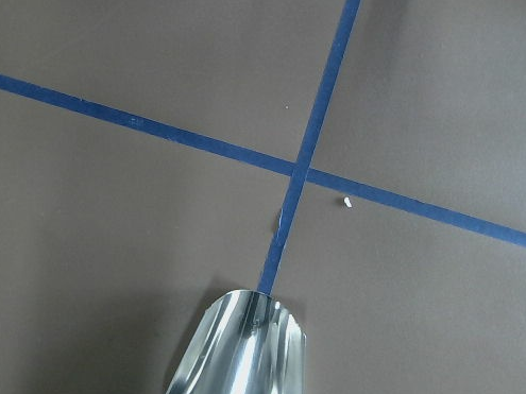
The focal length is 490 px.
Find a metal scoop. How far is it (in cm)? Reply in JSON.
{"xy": [243, 358], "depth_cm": 32.4}
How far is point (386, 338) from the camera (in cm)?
34.7
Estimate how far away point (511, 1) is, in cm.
35.3
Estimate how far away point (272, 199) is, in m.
0.345
